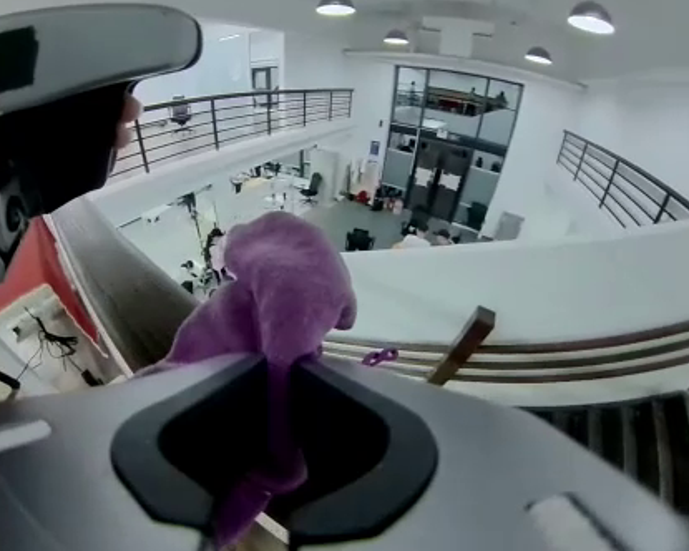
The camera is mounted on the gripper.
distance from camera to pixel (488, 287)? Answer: 1.61 m
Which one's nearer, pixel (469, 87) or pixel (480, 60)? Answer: pixel (480, 60)
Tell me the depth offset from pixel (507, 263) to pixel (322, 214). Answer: 5.99 m
